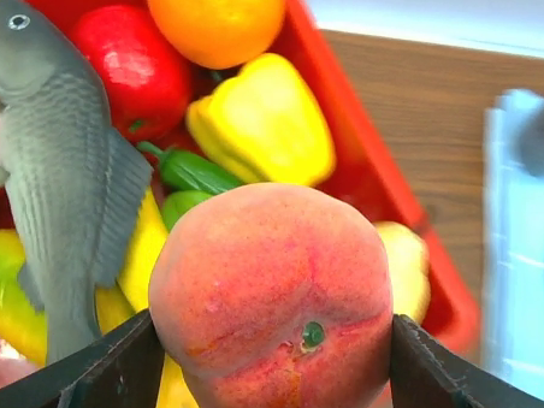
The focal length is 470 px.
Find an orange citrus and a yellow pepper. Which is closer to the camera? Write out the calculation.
Orange citrus: pixel (214, 3), depth ≈ 23.3 cm
Yellow pepper: pixel (259, 117), depth ≈ 27.1 cm
Depths: 23.3 < 27.1
Closer: orange citrus
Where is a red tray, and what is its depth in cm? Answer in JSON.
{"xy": [325, 87], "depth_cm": 28.0}
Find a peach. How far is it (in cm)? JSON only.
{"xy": [271, 303], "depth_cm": 11.8}
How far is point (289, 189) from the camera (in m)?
0.135
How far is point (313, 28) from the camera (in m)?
0.283
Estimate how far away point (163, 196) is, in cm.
29.2
